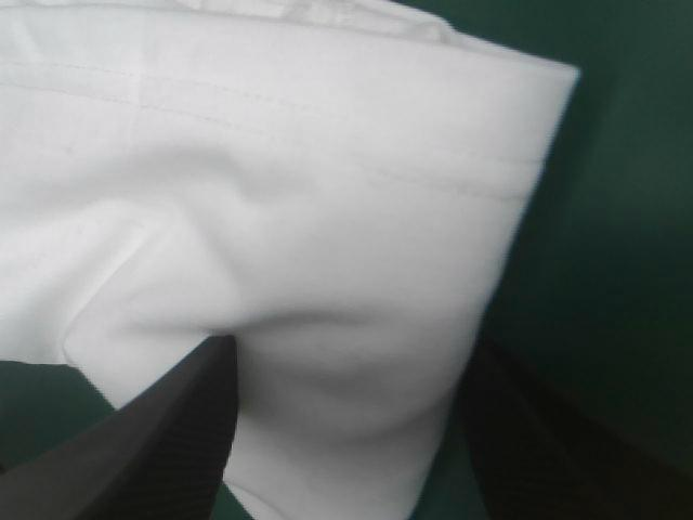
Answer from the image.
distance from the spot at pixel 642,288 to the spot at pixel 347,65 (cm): 7.4
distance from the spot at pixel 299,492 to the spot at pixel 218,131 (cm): 9.6
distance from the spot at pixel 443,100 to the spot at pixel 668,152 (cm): 4.2
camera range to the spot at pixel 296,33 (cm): 12.3
